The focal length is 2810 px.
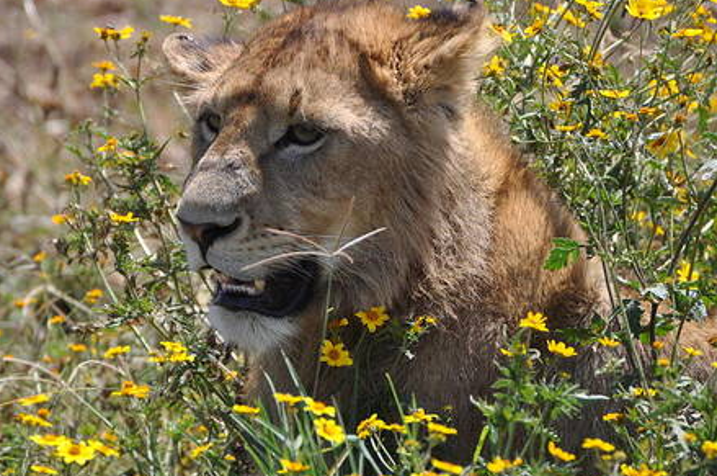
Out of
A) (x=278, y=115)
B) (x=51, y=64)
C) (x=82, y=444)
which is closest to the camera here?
(x=82, y=444)

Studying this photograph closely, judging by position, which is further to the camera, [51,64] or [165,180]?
[51,64]

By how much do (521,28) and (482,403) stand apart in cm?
275

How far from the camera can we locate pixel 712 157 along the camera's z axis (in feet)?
28.8

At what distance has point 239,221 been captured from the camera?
8.32m

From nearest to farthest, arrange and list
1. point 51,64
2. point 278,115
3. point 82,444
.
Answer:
point 82,444, point 278,115, point 51,64

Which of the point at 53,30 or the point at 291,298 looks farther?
the point at 53,30

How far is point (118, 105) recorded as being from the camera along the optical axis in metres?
17.6

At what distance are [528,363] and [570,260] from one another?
1.78m

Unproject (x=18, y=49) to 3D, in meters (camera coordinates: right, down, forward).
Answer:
(-2.22, -1.23, 18.38)

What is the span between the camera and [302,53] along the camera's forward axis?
8.80 metres

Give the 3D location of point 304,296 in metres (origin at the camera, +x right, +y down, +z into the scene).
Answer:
(-0.17, 0.18, 8.71)

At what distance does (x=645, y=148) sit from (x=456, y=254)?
0.68 m

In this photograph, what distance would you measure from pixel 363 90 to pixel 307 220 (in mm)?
506

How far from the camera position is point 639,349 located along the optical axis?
8.58m

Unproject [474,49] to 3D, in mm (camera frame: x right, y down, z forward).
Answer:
(364, -590, 8839)

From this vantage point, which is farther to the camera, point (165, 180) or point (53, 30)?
point (53, 30)

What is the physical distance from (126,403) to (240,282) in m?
1.61

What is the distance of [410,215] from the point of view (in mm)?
8718

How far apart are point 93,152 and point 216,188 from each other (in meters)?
1.60

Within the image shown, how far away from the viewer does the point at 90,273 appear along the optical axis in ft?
39.1

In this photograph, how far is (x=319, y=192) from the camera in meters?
8.53

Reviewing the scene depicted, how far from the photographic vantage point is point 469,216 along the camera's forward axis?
8772mm
